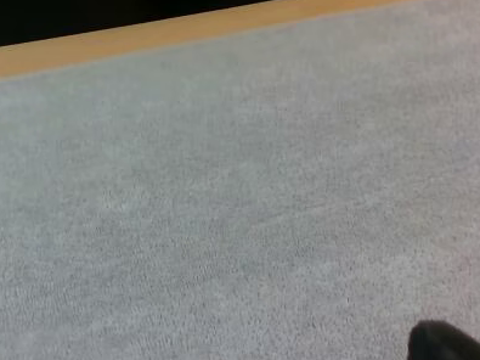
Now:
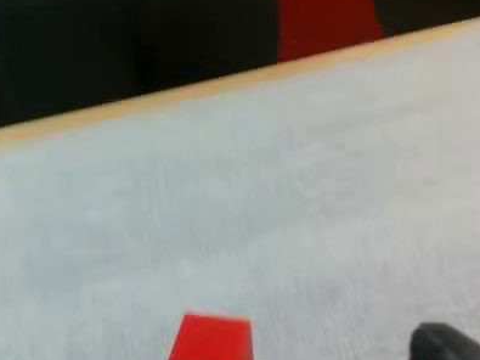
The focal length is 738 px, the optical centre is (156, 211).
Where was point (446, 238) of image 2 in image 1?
out of view
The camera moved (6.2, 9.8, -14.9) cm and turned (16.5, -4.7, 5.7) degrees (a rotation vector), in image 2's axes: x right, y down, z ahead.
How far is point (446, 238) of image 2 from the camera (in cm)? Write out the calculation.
In image 1: out of view, so can't triangulate
Depth ≈ 45.0 cm
